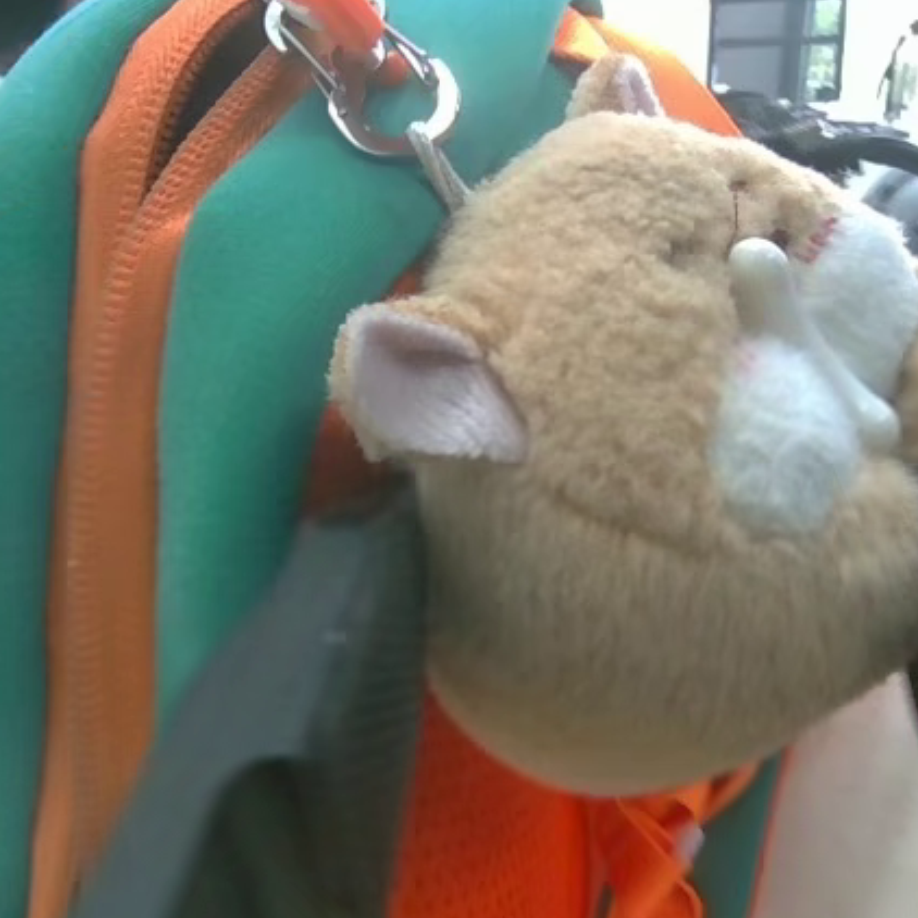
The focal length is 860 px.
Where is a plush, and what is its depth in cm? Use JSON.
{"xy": [664, 492], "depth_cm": 7.9}
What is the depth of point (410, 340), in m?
0.08
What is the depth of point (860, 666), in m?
0.08
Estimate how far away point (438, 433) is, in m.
0.08
